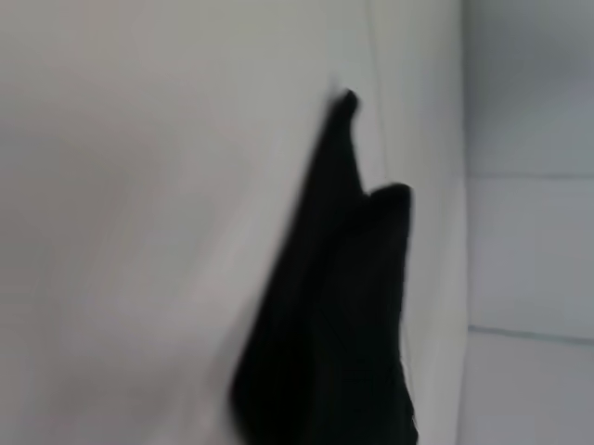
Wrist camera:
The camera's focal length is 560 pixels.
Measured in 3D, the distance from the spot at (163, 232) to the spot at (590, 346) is 123.5 cm.
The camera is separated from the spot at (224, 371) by 19.9 cm.
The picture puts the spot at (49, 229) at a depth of 12.1 cm.
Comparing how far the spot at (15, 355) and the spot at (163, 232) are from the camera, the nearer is the spot at (15, 355).
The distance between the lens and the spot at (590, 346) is 117.9 cm.
